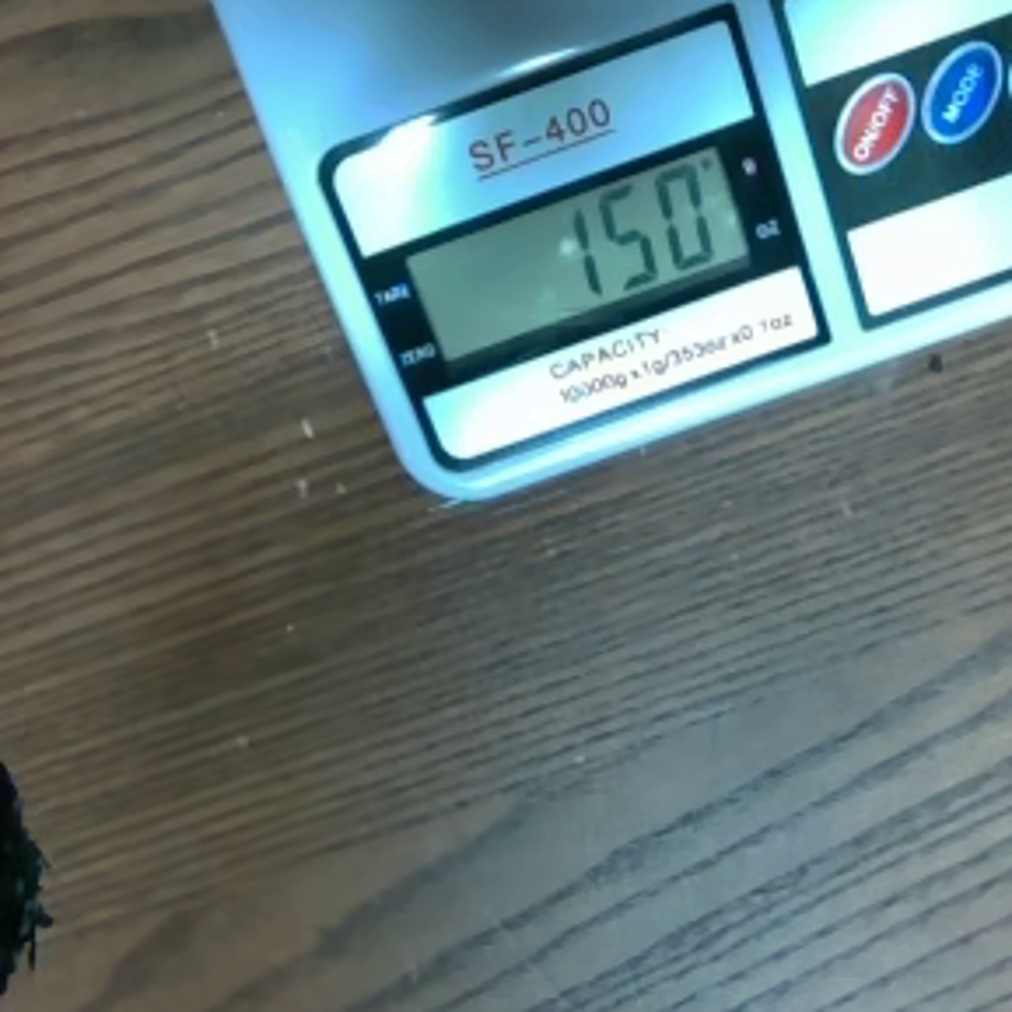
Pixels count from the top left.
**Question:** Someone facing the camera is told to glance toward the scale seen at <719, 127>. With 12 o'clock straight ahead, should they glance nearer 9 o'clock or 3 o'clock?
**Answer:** 9 o'clock

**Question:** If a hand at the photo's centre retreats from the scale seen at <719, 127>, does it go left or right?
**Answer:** left

